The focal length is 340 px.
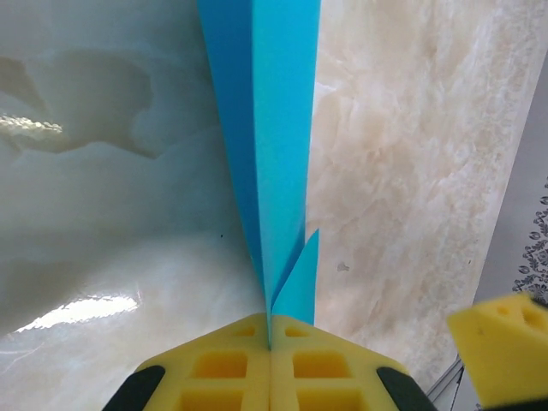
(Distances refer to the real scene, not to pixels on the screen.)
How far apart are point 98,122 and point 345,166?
0.410ft

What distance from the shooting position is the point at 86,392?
10.6 cm

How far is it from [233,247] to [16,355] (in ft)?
0.246

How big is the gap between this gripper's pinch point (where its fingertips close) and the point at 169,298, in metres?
0.045

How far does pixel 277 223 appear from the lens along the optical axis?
13.7 cm

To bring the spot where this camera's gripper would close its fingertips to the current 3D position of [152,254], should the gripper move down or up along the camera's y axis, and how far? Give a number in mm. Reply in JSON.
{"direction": "up", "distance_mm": 19}

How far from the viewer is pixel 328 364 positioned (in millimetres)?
72

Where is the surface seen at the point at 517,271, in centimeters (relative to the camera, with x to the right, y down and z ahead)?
(39.8, 10.1, 53.3)

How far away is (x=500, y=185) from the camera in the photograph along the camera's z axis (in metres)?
0.472

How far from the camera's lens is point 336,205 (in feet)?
0.598

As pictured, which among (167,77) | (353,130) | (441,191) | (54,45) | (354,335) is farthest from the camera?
(441,191)

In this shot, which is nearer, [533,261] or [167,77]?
[167,77]

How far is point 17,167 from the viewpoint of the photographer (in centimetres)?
8.0

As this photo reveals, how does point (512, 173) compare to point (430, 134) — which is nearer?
point (430, 134)

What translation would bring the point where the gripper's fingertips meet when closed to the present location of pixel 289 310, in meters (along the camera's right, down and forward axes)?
(0.009, 0.013, 0.063)

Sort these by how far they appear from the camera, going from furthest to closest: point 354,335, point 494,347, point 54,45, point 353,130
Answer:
point 354,335 → point 353,130 → point 494,347 → point 54,45

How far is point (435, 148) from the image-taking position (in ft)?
0.866

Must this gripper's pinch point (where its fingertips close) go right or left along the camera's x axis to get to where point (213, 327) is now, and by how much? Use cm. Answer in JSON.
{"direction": "left", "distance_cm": 2.3}

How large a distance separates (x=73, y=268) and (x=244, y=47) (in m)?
0.083

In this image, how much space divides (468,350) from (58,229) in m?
0.158

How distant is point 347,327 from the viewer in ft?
0.751

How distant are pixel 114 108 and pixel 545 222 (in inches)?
24.61

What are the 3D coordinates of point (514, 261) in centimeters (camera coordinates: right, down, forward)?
(39.4, 8.5, 53.4)

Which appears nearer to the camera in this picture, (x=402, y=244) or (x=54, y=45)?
(x=54, y=45)

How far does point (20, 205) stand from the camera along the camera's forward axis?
3.22 inches

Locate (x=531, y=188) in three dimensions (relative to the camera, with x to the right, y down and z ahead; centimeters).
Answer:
(40.5, -3.0, 51.3)

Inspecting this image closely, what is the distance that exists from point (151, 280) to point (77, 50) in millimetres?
71
